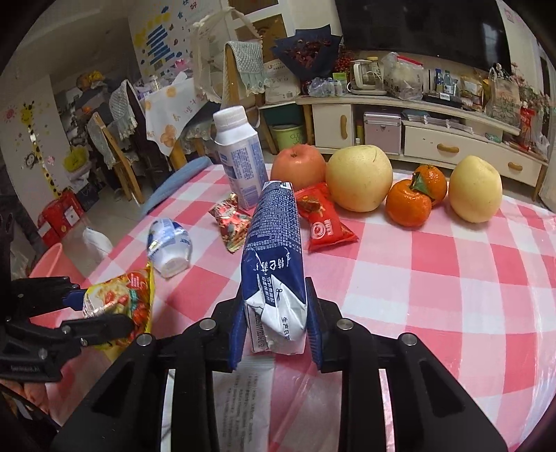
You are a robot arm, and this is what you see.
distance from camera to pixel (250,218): 24.5cm
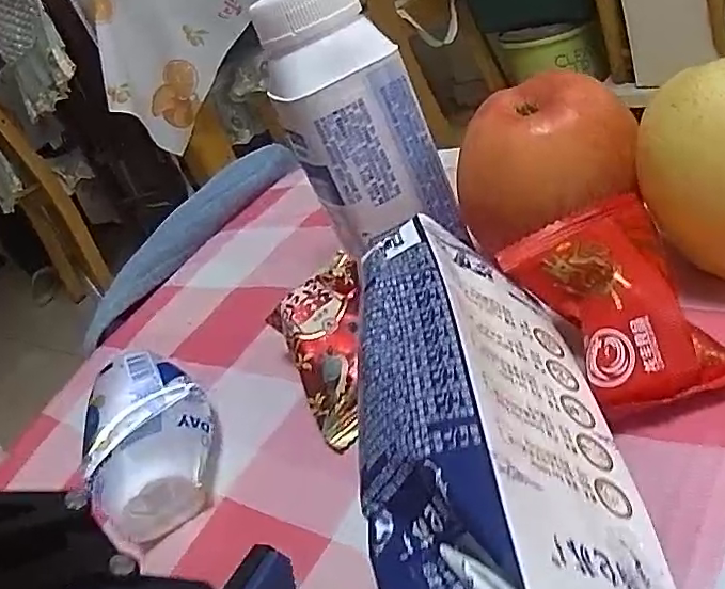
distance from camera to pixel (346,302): 24.1cm
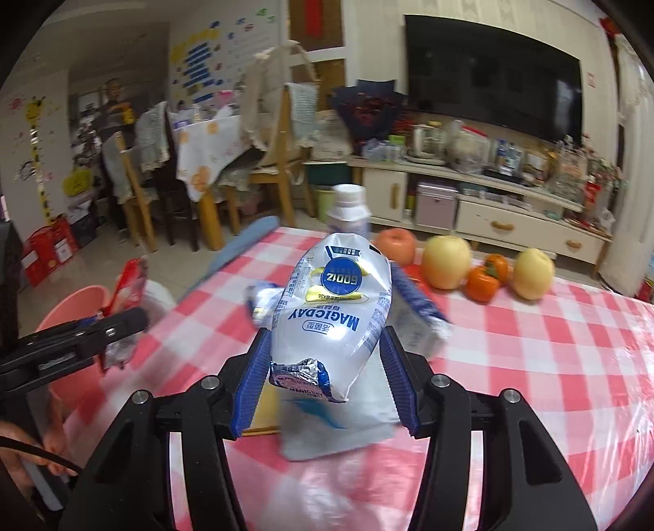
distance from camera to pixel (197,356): 25.8cm
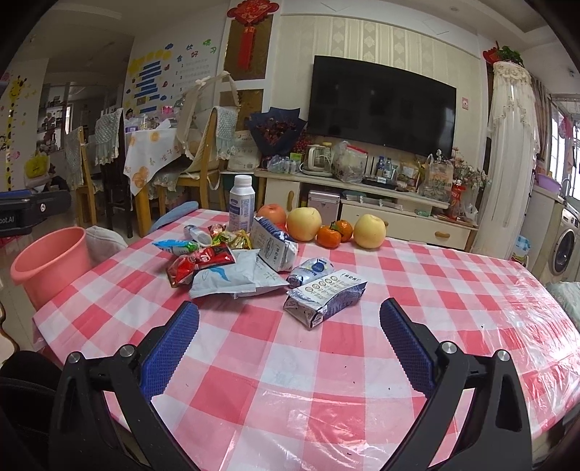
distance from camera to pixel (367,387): 19.0cm
